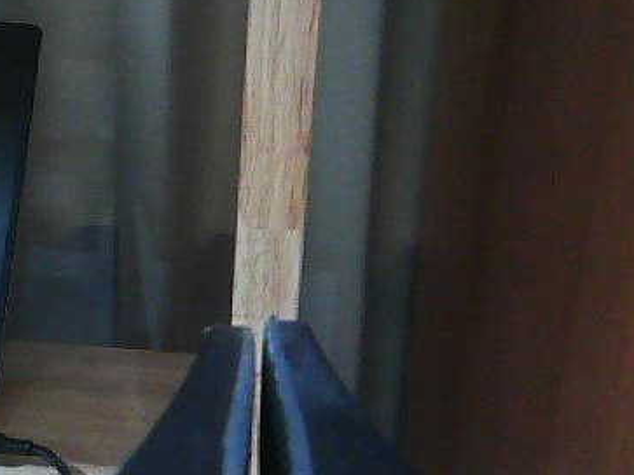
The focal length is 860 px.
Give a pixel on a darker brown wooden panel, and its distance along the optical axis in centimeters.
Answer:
(606,130), 40.3 centimeters

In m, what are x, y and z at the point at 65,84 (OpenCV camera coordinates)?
(-0.178, -0.108, 0.597)

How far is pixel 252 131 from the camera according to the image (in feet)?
0.728

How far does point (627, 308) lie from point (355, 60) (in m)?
0.304

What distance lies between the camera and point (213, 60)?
613 millimetres

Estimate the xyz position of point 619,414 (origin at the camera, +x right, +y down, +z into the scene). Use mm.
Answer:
(129, 75, 393)

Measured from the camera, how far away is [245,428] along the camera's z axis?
0.092 metres

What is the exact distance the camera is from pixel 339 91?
627 mm

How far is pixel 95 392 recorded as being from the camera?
50.7 centimetres

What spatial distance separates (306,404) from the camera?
0.095 meters

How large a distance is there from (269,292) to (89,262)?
43.4 centimetres

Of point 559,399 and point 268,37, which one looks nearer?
point 268,37

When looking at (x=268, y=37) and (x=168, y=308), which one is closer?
(x=268, y=37)

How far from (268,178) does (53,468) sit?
27.4 centimetres

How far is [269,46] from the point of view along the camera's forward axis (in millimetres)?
222

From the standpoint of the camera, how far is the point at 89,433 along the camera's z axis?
46.8 cm

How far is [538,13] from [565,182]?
104 mm

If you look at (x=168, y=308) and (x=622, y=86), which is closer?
(x=622, y=86)
